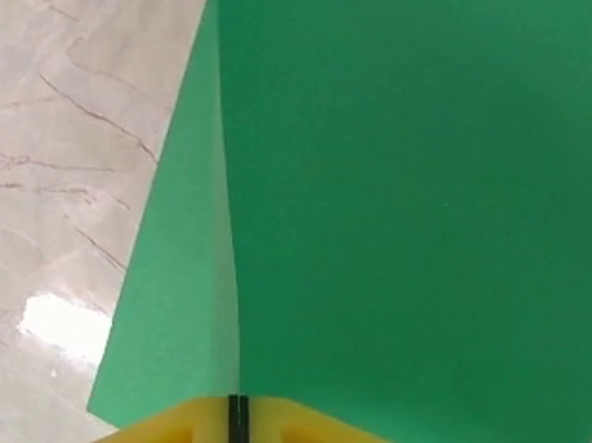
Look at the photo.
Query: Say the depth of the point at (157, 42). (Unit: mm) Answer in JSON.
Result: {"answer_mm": 145}
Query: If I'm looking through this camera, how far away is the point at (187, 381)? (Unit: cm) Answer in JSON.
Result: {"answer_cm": 15.4}
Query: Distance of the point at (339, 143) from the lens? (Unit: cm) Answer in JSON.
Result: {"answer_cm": 13.6}
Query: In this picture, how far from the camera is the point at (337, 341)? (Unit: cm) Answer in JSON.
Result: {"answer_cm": 14.2}
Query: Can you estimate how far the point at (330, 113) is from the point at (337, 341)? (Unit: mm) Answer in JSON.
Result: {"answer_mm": 42}
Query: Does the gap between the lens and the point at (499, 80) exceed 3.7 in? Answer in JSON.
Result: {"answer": true}
